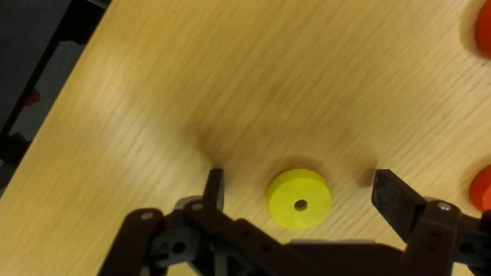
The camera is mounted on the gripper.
- Camera-to-yellow disc at (297, 192) range? (Unit: centimetres) Answer in JSON.
- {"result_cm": 15.5}
- Check whether the width of the yellow disc at (297, 192) is under 8 cm. Answer in JSON.
- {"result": true}
